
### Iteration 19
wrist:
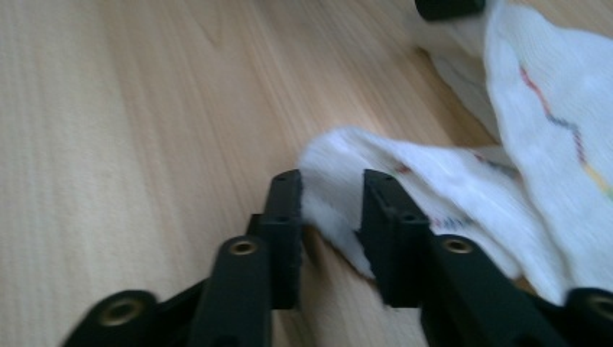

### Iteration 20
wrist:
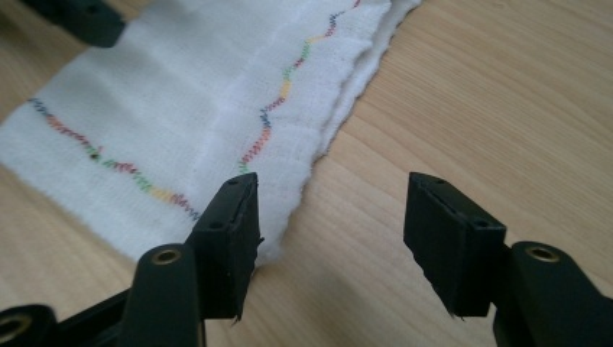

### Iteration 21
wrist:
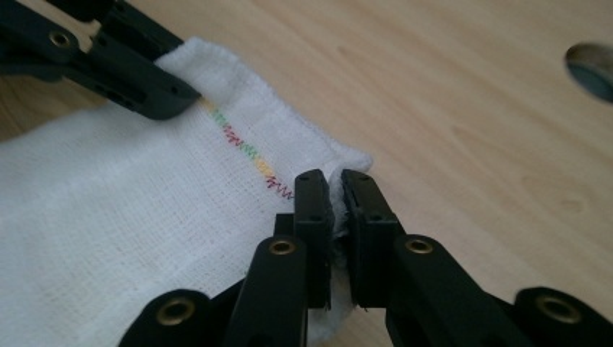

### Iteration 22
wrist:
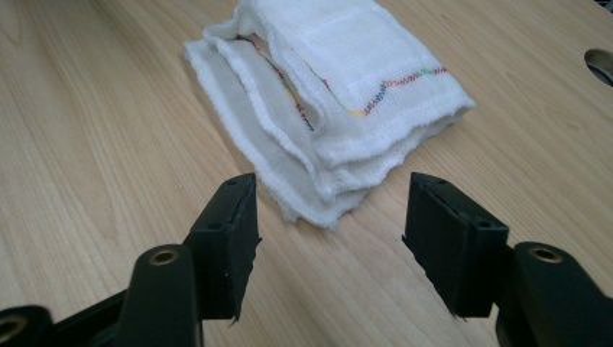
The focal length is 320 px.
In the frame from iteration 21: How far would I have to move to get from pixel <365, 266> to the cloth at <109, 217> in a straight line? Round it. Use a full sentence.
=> Measured point to point, pixel <365, 266> and the cloth at <109, 217> are 9 centimeters apart.
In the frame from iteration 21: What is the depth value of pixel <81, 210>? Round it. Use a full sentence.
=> Along the camera's viewing axis, pixel <81, 210> is 11 centimeters out.
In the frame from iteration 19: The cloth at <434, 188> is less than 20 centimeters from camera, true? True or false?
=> True.
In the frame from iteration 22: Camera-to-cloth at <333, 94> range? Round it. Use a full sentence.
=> Measured from the camera, the cloth at <333, 94> is 17 centimeters away.
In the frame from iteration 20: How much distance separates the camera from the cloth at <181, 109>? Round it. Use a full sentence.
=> The cloth at <181, 109> has a depth from the camera of 17 centimeters.
